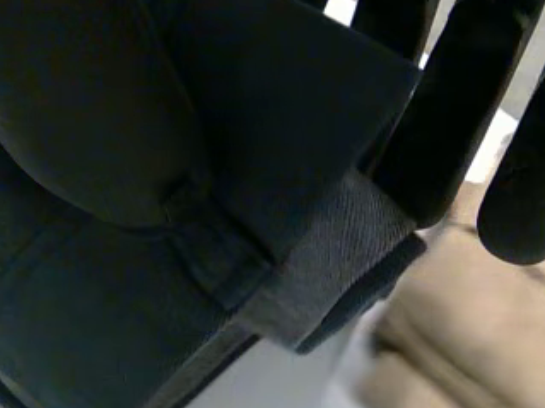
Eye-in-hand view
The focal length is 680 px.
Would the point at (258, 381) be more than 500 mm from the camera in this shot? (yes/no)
No

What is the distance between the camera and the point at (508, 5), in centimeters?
12.6 cm

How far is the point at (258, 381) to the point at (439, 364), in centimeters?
6.4 cm

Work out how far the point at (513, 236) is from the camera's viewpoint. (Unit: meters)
0.116 m

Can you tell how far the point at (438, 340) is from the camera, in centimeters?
22.3 cm

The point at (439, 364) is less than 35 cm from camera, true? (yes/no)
Yes

